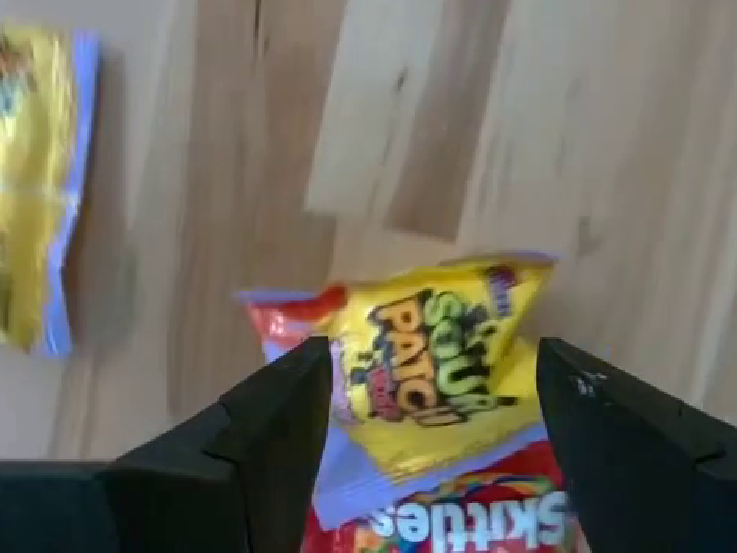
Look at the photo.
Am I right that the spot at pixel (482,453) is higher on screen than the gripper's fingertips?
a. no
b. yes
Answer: a. no
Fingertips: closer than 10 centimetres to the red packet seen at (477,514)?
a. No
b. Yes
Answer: b. Yes
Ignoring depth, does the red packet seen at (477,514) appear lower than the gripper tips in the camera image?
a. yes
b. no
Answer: a. yes
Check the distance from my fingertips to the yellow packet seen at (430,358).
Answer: 1.2 centimetres
